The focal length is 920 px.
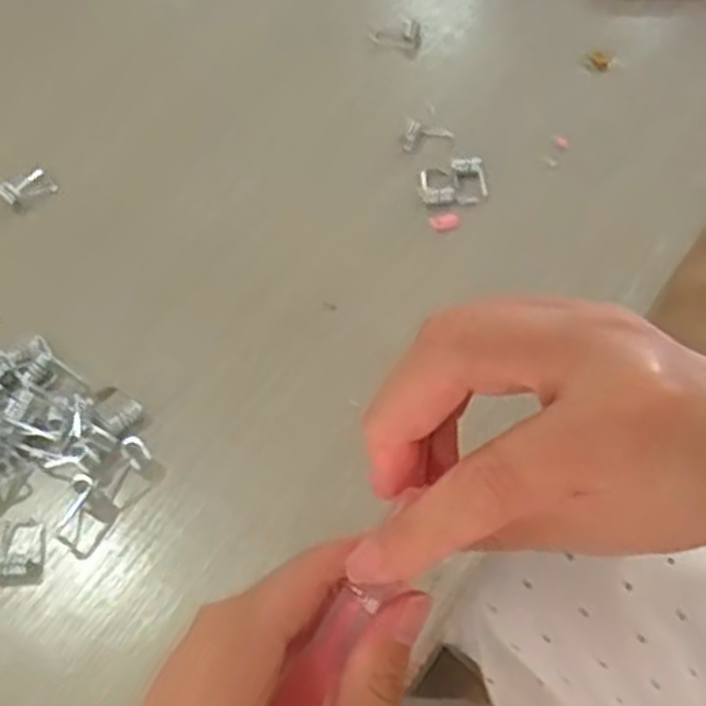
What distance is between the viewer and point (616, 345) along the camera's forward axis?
0.673 ft

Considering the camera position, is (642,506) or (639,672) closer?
(642,506)

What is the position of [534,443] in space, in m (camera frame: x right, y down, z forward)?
(0.040, 0.020, 0.196)

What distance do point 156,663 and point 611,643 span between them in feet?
0.579

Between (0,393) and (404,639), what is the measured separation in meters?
0.219

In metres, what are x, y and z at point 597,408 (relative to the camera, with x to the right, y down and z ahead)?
(0.054, 0.012, 0.197)

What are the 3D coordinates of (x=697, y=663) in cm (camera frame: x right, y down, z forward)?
(13.7, 12.3, 35.2)

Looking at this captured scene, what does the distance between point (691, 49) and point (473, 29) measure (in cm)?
10.8

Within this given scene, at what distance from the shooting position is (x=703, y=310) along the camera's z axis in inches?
47.84

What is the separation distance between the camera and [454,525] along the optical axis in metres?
0.201

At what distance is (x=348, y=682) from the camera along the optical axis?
0.702ft

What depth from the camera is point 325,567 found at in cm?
21.8

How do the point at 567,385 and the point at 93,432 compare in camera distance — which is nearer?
the point at 567,385

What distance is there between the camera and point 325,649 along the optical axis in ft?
0.739

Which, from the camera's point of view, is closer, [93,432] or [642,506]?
[642,506]

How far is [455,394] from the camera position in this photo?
8.00 inches

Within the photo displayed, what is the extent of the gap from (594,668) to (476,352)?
8.71 inches

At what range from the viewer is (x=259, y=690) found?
0.650 feet

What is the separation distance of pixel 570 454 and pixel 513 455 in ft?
0.041

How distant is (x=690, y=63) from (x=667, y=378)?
0.957 ft

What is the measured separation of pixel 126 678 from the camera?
310 mm
